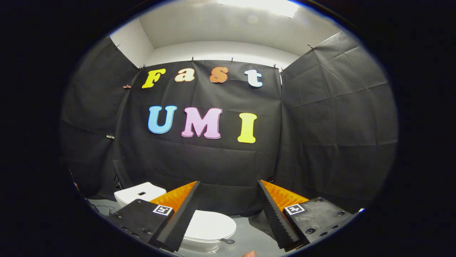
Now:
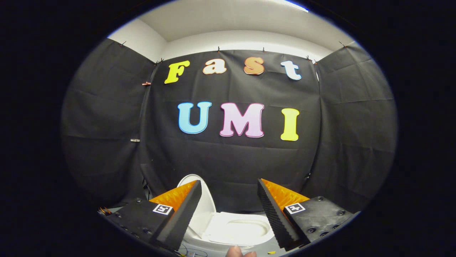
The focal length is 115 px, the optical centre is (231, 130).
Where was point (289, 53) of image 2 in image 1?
[256, 62]
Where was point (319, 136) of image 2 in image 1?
[279, 139]
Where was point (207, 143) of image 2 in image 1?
[170, 142]
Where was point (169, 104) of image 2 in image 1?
[142, 107]
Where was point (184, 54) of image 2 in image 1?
[163, 62]
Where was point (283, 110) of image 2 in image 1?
[240, 115]
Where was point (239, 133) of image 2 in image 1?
[198, 134]
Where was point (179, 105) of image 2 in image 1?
[150, 108]
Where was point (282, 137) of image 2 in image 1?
[239, 140]
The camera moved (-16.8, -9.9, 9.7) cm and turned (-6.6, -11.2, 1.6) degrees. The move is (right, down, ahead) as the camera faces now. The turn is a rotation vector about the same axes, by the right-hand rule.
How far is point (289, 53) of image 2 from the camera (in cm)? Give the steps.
Match in image 1: (256, 62)
Lens distortion: too large to triangulate
Estimated depth ≈ 91.5 cm
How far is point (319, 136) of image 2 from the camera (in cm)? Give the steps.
Match in image 1: (279, 139)
Lens distortion: too large to triangulate
Estimated depth ≈ 86.1 cm
